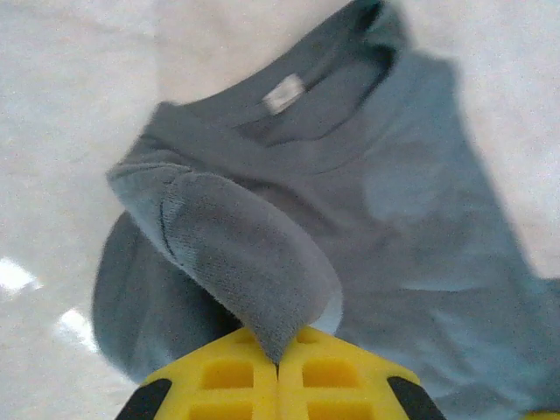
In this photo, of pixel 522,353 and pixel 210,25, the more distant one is pixel 522,353.
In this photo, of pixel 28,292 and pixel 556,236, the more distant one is pixel 556,236.
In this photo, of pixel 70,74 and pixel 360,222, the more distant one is pixel 360,222.
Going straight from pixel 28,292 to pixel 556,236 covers 47.9 centimeters.
